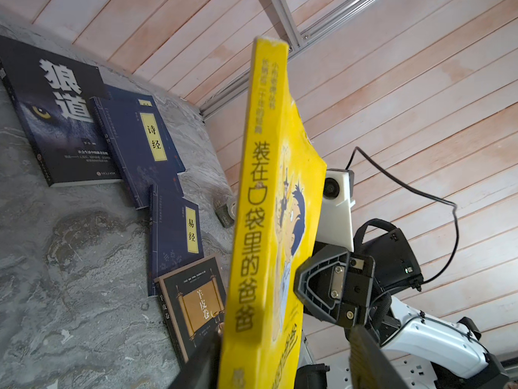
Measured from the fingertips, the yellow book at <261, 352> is 3 cm away.
